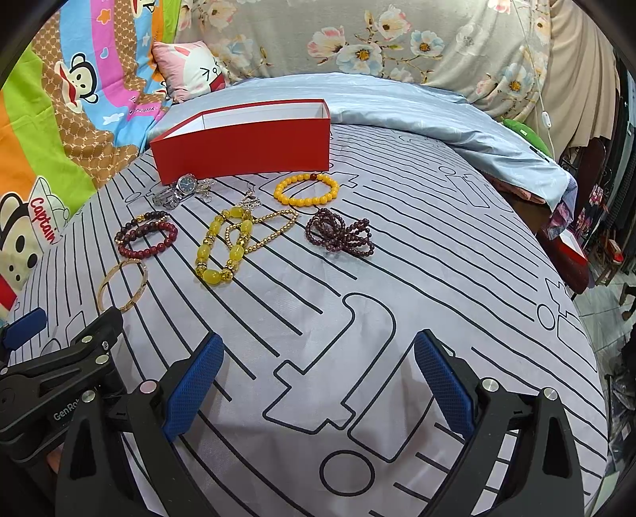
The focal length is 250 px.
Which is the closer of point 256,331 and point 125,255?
point 256,331

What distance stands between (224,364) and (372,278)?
0.360ft

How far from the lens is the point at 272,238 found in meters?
0.196

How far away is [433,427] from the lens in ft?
0.315

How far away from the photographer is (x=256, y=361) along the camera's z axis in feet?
0.412

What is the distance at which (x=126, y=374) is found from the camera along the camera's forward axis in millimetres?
109

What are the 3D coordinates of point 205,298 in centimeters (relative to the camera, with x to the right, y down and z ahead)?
(-7.8, 2.1, 15.5)

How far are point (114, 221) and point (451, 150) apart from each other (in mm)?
566

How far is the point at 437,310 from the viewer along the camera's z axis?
14.7 centimetres

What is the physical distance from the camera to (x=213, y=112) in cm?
35.3

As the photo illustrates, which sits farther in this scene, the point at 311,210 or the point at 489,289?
the point at 311,210

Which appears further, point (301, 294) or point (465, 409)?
point (301, 294)

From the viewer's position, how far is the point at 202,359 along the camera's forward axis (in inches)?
3.59

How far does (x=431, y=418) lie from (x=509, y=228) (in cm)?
22.3

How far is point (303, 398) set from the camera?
0.366 feet

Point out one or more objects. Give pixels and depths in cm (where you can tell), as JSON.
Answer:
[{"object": "gold chain", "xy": [266, 240]}, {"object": "silver watch", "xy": [179, 191], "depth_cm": 24.1}, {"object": "purple bead strand", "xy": [340, 235]}, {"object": "open red box", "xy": [247, 143], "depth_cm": 24.5}, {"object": "gold bangle", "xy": [121, 284]}, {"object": "orange bead bracelet", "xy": [306, 191]}]

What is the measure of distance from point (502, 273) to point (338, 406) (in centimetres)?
16.9

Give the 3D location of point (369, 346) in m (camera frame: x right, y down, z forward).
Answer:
(0.028, 0.044, 0.132)
